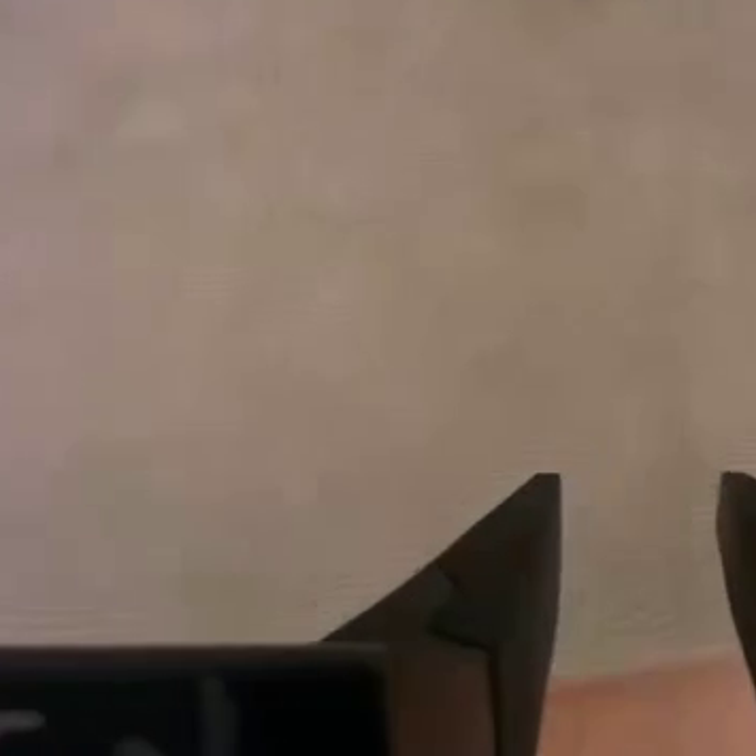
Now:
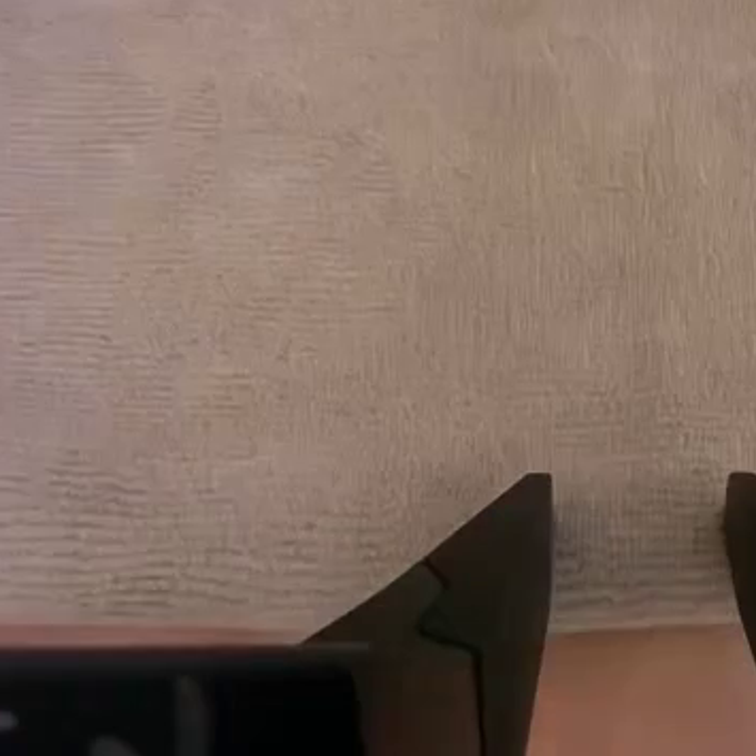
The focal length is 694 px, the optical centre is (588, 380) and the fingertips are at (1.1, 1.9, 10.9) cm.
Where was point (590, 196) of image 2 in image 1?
[613, 284]
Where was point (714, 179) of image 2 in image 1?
[722, 267]
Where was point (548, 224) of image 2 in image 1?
[576, 308]
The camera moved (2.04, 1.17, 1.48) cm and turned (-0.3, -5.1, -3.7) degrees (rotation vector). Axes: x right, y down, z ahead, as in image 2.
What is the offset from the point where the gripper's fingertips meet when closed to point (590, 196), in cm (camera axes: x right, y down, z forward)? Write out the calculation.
Match in image 1: (613, 284)
Lens distortion: small
Without the rotation = (613, 284) rotated by (0.3, 5.1, 3.7) degrees = (682, 283)
Parallax in x = 682 - 590 = 92 px
Pixels from centre = 682 - 588 = 94 px
Depth = (focal length * move right - pixels from centre * move ahead) / parallax = (694 * 2.04 - 94 * 1.48) / 92 = (1415.76 - 139.12) / 92 = 1276.64 / 92 = 13.9 cm
Right of the camera = (x - centre x) * depth / focal length = (590 - 588) * 13.9 / 694 = 0.0 cm
Down from the camera = (y - centre y) * depth / focal length = (196 - 380) * 13.9 / 694 = -3.7 cm
Offset = (right, down, depth) - fingertips = (0.0, -3.7, 13.9) - (1.1, 1.9, 10.9) = (-1.1, -5.6, 3.0) cm
Would closing now pinch that exact spot? no
